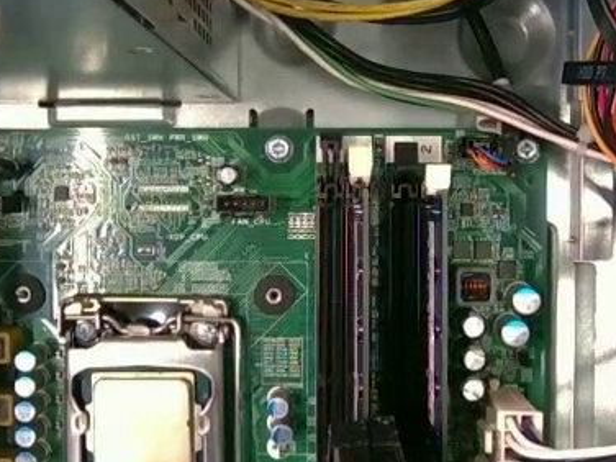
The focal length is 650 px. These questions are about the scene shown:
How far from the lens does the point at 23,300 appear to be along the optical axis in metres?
0.196

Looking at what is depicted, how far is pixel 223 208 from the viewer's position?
191 mm

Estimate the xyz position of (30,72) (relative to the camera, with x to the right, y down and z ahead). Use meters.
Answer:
(-0.065, -0.037, 0.152)

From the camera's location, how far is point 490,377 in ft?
0.601

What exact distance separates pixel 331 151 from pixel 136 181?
0.193 feet

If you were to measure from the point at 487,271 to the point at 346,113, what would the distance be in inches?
2.45

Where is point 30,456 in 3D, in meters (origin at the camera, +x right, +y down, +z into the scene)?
(-0.080, 0.065, 0.192)

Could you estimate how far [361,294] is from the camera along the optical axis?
180 millimetres

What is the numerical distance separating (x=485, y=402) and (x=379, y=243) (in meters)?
0.053

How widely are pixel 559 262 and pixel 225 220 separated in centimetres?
10.1

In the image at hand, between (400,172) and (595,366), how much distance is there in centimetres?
8.5

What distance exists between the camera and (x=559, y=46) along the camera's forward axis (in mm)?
192

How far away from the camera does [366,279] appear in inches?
7.08

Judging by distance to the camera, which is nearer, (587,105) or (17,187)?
(587,105)

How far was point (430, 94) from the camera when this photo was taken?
185 mm

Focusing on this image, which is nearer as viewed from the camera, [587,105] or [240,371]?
[587,105]

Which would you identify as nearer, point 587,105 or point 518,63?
point 587,105

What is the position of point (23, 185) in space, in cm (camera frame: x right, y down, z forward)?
(-8.5, -1.4, 19.5)

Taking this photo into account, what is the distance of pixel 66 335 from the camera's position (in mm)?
193

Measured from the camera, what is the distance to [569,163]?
19.1 cm
